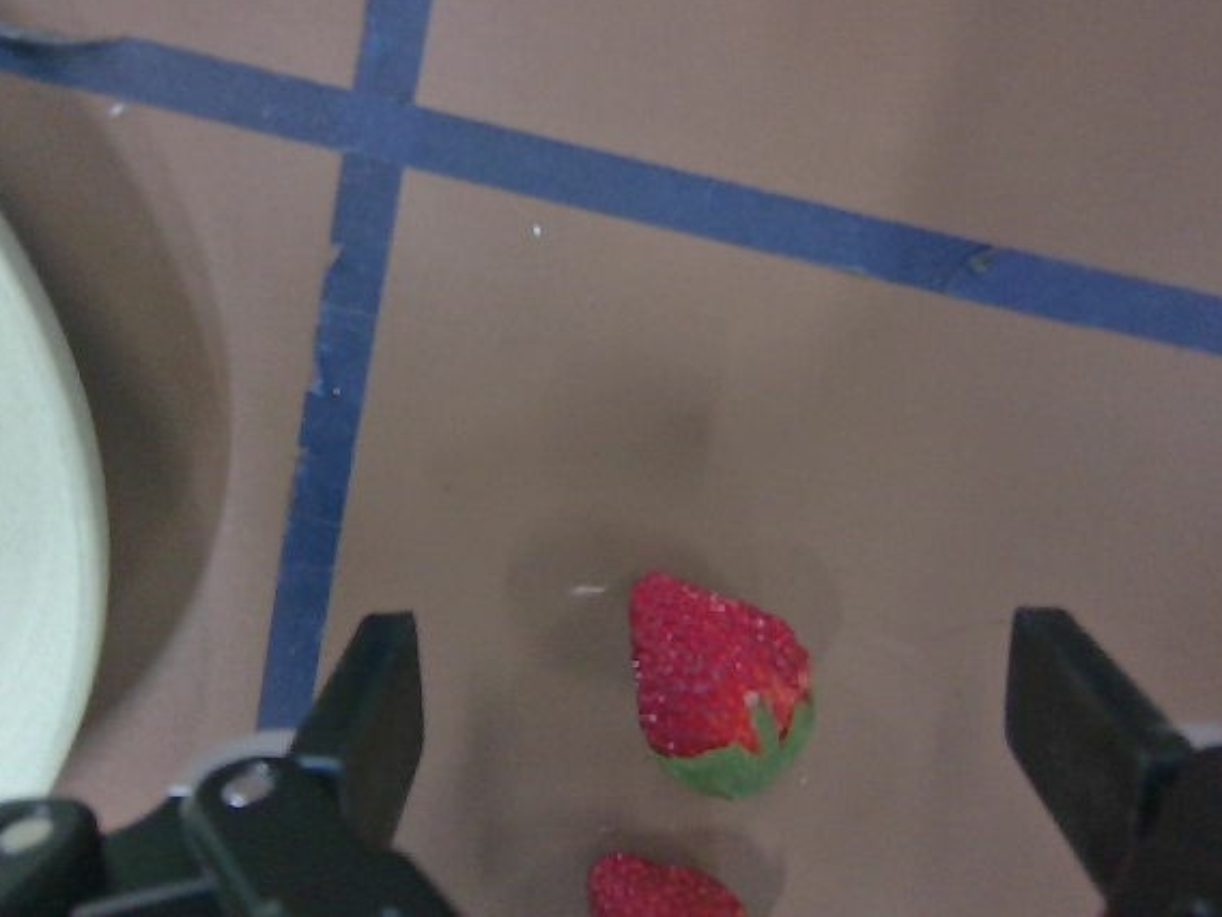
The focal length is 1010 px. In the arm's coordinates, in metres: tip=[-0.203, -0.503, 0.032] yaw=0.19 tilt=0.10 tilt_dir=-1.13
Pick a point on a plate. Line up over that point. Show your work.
Plate: at (16, 466)
Going straight down, the gripper lands at: (706, 601)
Gap right in the picture ≈ -0.111 m
Gap up in the picture ≈ 0.028 m
Picture right, in the arm's axes = (cos(yaw), sin(yaw)) = (cos(0.19), sin(0.19)) = (0.982, 0.189)
Picture up, in the arm's axes = (-sin(yaw), cos(yaw)) = (-0.189, 0.982)
Move = gap right × picture right + gap up × picture up = -0.111 × (0.982, 0.189) + 0.028 × (-0.189, 0.982) = (-0.114, 0.007) m
Goal = tip + move = (-0.203, -0.503) + (-0.114, 0.007) = (-0.317, -0.496) m
Length of the move = √((-0.114)² + 0.007²) = 0.114 m
Lined up before moving (within 0.02 m)? 0.114 ≥ 0.02, so no
